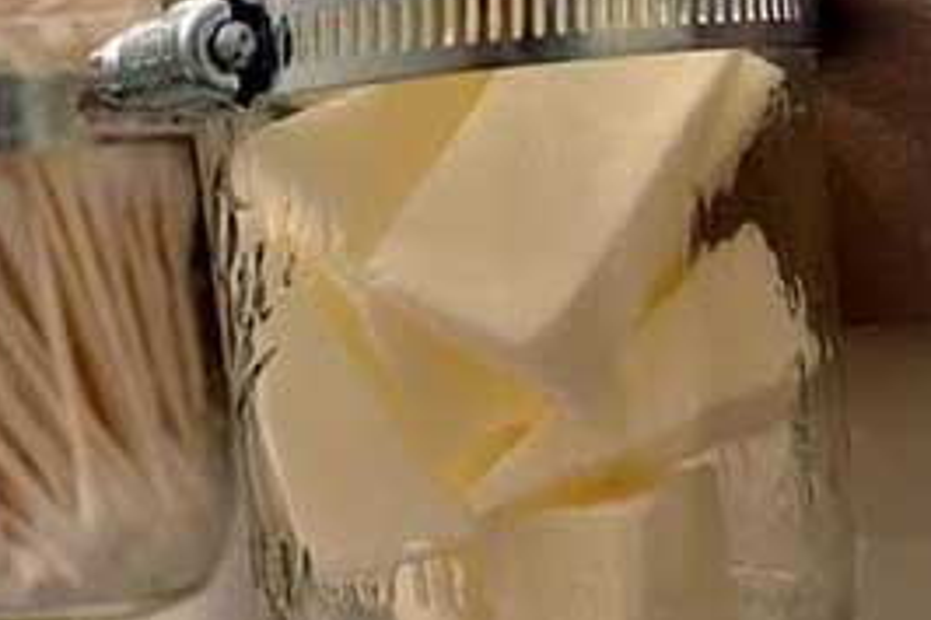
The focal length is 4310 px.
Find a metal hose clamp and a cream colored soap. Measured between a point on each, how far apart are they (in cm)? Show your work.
Metal hose clamp: at (460, 19), depth ≈ 56.1 cm
Cream colored soap: at (568, 208), depth ≈ 55.9 cm
Difference in the image plane ≈ 2.8 cm
Depth difference = 56.1 − 55.9 = 0.2 cm
Distance = √(difference in the image plane² + depth difference²) = √(2.8² + 0.2²) = 2.8 cm
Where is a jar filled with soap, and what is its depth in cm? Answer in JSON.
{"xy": [516, 257], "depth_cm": 56.0}
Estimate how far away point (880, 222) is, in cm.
60.1
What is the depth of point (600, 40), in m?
0.56
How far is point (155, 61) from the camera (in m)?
0.59
